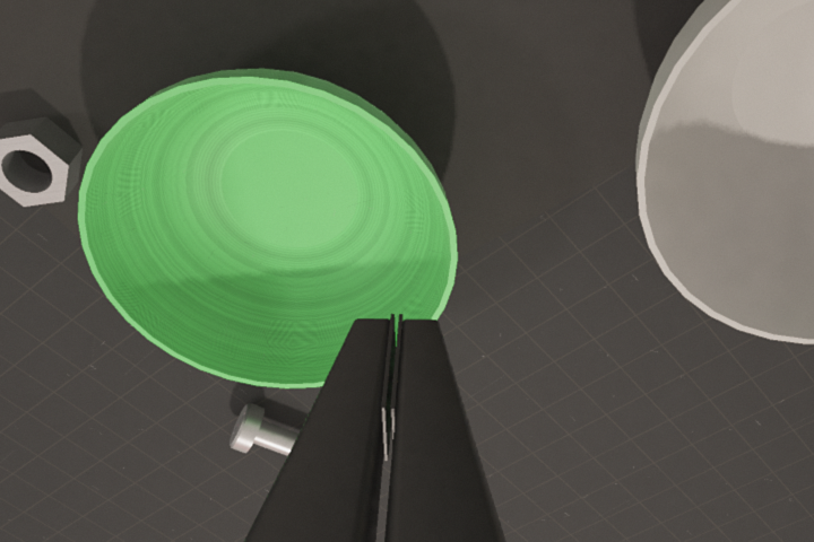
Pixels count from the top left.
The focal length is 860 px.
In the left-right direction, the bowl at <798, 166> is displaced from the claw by 188 millimeters to the right.
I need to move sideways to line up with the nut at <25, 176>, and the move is 215 millimeters to the left.
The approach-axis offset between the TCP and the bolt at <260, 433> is 258 millimeters.
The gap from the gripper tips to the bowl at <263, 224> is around 325 millimeters.
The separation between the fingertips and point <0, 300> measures 435 millimeters.
